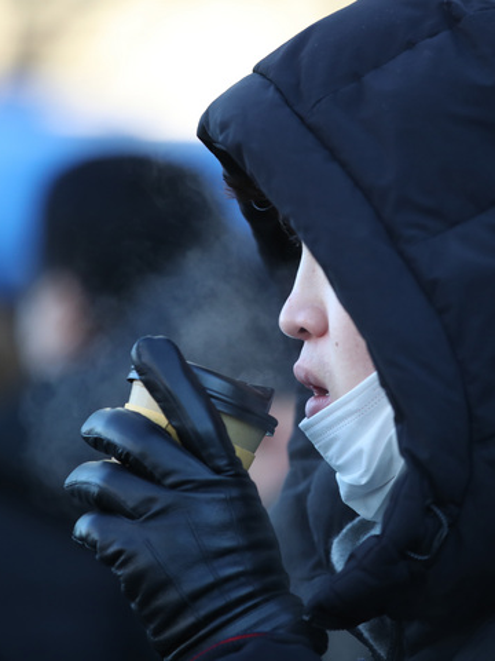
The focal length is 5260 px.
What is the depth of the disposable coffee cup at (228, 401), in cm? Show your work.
Edges: (128, 374), (273, 434)
Physical size ≈ 8.5 cm
Size in pixels = sqrt((273 - 128)^2 + (434 - 374)^2) = 157 px
Depth = focal length * physical size / size in pixels = 5260 * 8.5 / 157 = 284.8 cm
